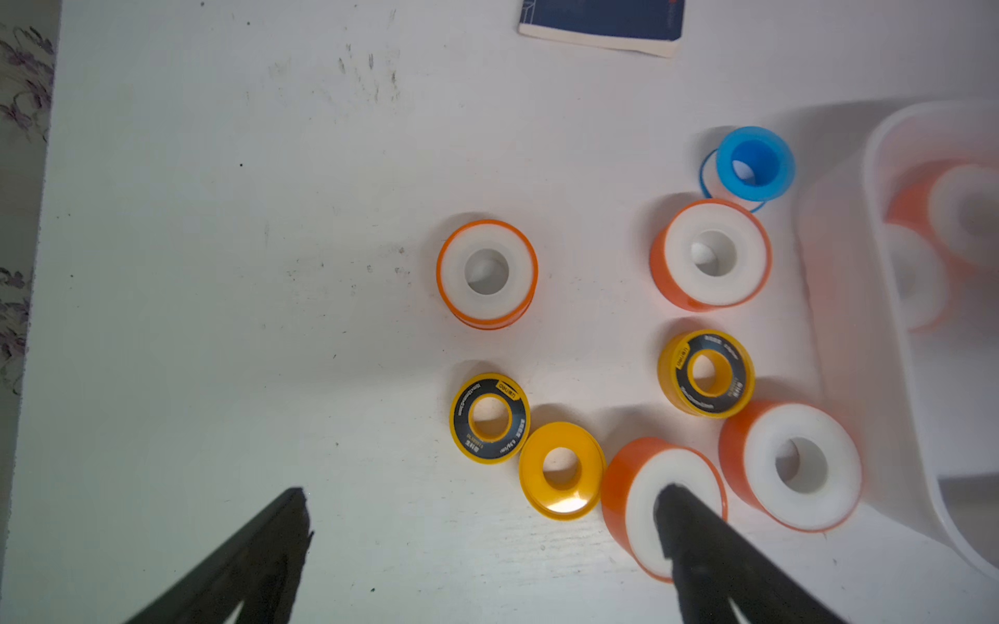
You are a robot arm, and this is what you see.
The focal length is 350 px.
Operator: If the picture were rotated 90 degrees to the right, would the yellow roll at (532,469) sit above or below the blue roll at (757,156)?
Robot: Above.
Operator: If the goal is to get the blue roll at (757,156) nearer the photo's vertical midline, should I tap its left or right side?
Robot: Right.
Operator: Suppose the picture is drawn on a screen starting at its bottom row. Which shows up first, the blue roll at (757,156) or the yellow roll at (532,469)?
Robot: The yellow roll.
